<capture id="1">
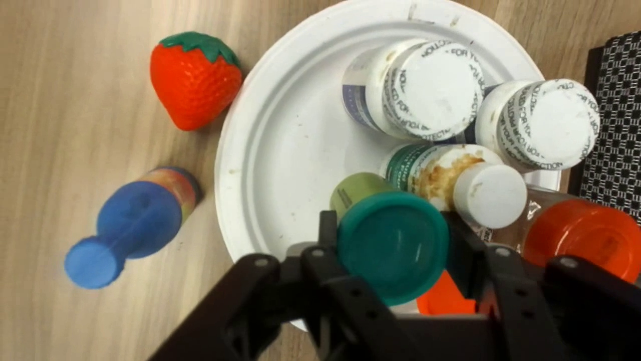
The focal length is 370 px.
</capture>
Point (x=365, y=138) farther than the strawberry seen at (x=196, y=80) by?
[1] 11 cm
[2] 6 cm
2

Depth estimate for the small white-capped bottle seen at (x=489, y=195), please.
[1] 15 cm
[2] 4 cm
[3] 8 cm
1

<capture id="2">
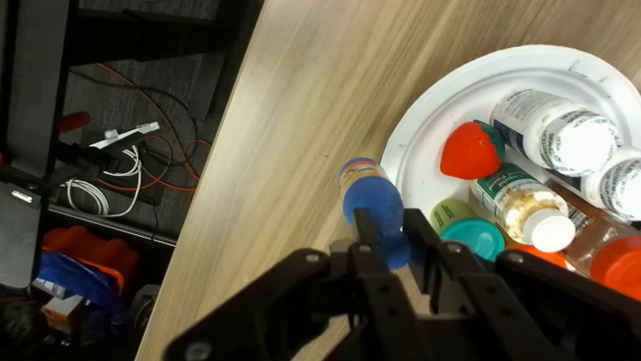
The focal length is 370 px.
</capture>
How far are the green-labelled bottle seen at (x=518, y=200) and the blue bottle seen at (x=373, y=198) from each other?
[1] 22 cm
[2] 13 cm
2

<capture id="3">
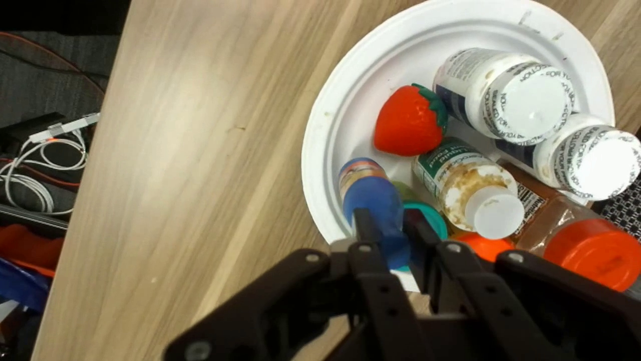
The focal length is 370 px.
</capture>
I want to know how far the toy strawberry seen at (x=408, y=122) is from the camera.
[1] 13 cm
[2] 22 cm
2

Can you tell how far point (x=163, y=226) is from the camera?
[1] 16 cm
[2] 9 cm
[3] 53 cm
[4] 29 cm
4

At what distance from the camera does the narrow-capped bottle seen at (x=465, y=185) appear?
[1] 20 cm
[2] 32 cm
1

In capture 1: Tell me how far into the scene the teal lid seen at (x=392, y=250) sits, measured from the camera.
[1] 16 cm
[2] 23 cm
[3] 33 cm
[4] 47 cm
1

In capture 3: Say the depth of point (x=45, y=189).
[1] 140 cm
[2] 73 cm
1

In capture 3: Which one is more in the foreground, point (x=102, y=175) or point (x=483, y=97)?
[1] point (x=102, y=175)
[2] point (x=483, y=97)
2

